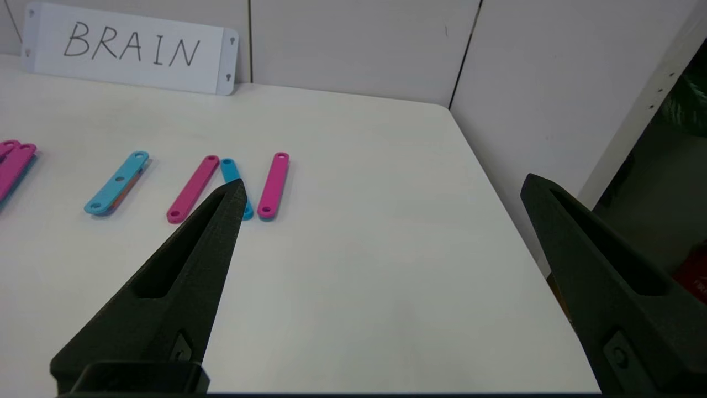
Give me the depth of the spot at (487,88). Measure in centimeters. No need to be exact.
Maybe 60 centimeters.

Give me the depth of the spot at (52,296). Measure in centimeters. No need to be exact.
Maybe 28 centimeters.

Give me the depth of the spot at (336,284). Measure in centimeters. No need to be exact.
Maybe 33 centimeters.

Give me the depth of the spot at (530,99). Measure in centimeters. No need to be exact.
Maybe 49 centimeters.

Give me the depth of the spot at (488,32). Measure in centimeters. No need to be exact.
Maybe 60 centimeters.

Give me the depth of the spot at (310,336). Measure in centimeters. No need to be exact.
Maybe 29 centimeters.

